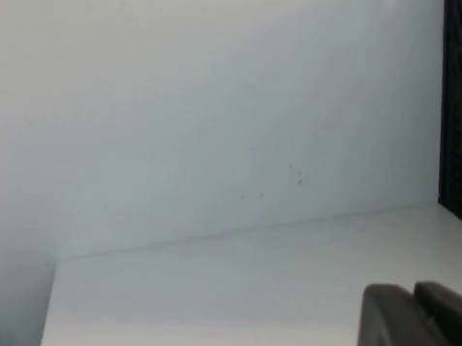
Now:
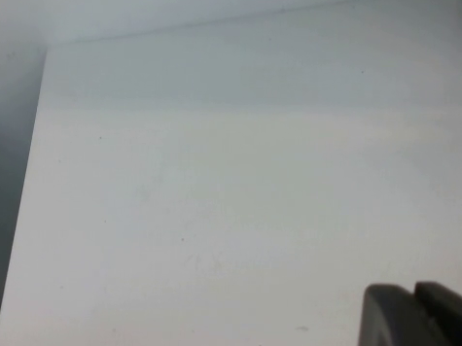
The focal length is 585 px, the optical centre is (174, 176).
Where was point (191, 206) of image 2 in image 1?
out of view
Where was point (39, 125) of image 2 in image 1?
[46, 343]
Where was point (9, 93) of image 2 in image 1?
[18, 305]
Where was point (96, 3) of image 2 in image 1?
[105, 222]
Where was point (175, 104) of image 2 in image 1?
[178, 319]
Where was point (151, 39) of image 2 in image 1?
[154, 253]
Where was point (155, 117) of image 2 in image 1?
[158, 333]
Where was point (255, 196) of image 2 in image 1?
out of view
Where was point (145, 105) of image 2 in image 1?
[149, 320]
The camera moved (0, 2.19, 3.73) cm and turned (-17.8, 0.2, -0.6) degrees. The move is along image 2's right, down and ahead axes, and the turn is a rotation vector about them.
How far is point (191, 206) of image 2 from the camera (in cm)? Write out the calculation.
Same point in image 1: out of view, so can't triangulate
Depth ≈ 38.0 cm
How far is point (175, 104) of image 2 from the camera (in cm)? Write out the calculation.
Same point in image 1: (178, 319)
Lens distortion: small
Corrected for the turn = (178, 319) rotated by (17.8, -0.2, 0.6) degrees = (175, 134)
Disparity in y = 134 - 104 = 30 px
Pixels from centre = 134 - 176 = -42 px
Depth = (focal length * move down - pixels from centre * move ahead) / disparity = (585 * 2.19 - (-42) * 3.73) / 30 = (1281.15 - (-156.66)) / 30 = 1437.81 / 30 = 47.9 cm
